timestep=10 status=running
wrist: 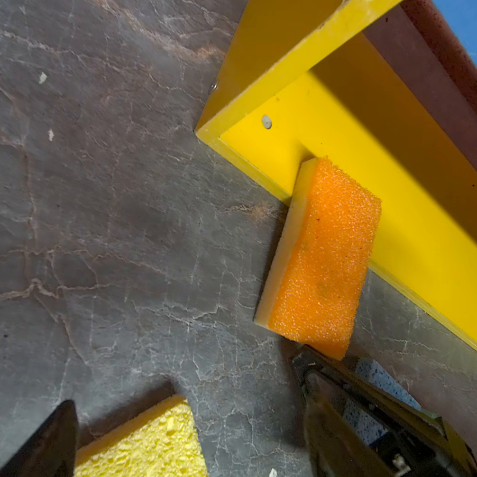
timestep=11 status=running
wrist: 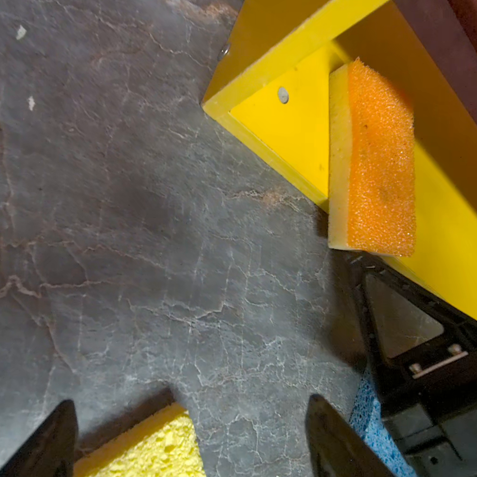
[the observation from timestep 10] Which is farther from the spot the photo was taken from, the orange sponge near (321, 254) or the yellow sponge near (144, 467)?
the orange sponge
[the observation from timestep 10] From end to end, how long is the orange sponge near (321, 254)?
around 11.9 cm
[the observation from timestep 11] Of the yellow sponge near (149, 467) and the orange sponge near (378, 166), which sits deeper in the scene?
The more distant is the orange sponge.
